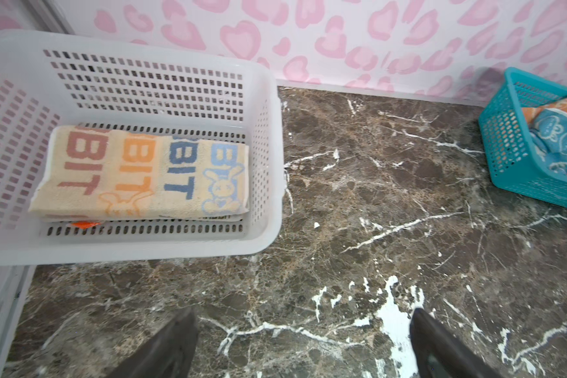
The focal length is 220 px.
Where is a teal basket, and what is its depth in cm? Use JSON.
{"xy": [521, 174], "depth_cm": 41.5}
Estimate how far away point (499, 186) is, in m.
0.468
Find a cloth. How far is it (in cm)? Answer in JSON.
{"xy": [115, 174], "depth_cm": 30.4}
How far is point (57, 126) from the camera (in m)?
0.320
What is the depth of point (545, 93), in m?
0.501
